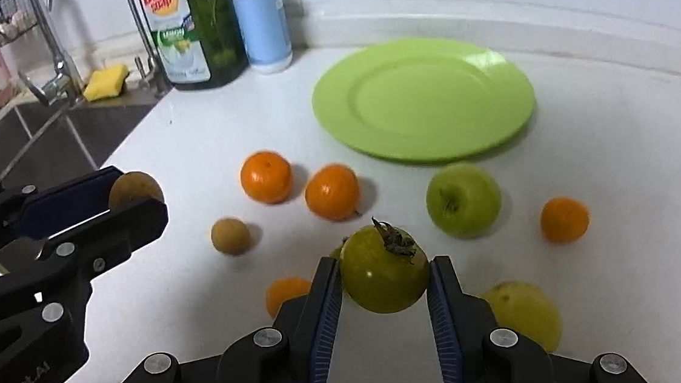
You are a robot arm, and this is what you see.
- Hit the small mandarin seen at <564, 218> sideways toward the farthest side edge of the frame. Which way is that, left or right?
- Left.
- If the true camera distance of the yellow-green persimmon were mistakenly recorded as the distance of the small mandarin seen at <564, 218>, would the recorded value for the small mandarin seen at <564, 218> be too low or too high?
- Too low.
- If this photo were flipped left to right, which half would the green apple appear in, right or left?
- Left.
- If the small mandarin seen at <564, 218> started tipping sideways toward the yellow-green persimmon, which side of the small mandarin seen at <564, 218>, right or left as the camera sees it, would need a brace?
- Left.
